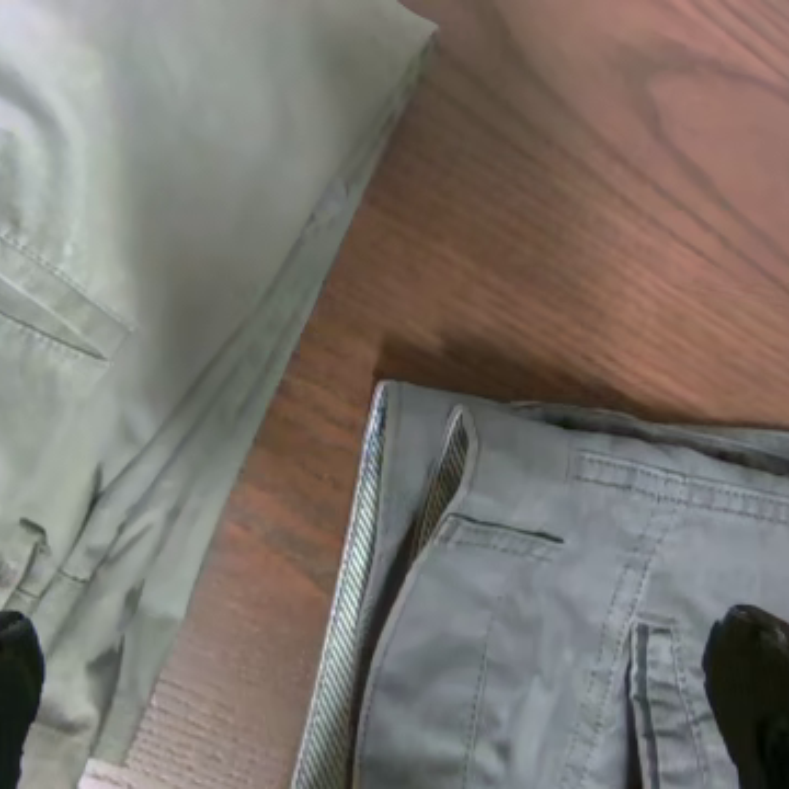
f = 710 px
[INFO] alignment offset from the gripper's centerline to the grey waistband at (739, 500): 5.7 inches to the right, then 3.6 inches down
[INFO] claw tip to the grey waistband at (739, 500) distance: 9.4 inches
